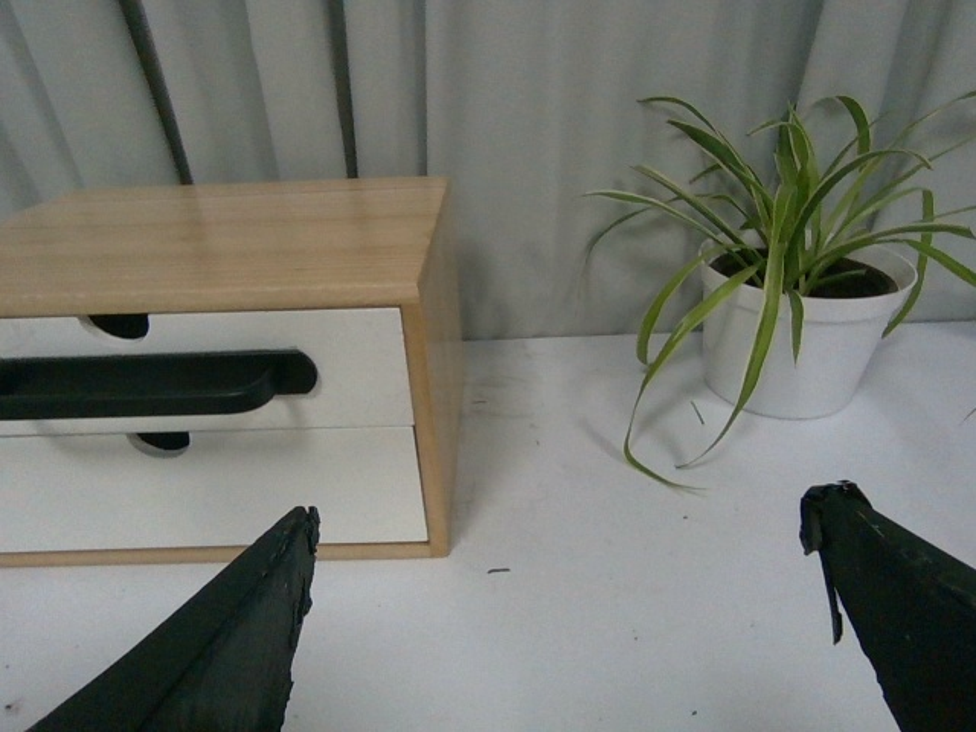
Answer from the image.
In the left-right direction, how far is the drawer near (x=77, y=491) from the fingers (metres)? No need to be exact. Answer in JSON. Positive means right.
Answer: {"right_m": -0.29}
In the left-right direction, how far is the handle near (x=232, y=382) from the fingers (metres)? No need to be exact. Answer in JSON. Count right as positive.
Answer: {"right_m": -0.15}
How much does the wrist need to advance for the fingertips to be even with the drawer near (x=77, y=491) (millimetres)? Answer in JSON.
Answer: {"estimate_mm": 234}
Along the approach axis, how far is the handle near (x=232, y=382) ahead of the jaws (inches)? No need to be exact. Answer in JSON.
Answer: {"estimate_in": 8}
